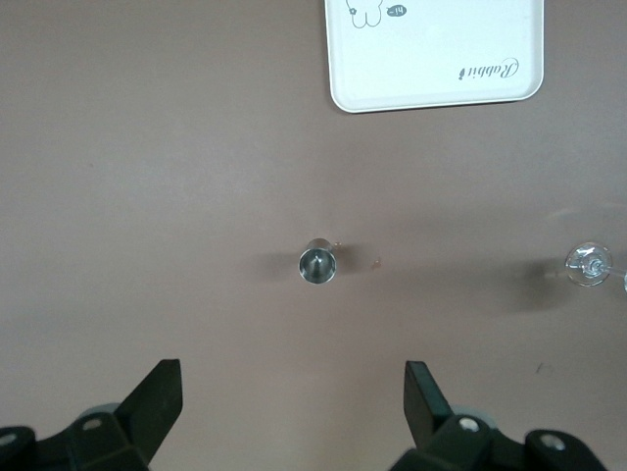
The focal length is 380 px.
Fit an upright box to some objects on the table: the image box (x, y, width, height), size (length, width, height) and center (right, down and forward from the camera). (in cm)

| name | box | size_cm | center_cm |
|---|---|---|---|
| small metal cup | [299, 238, 38, 47] | [4.7, 4.7, 11.6] | [0.8, 3.1, 53.7] |

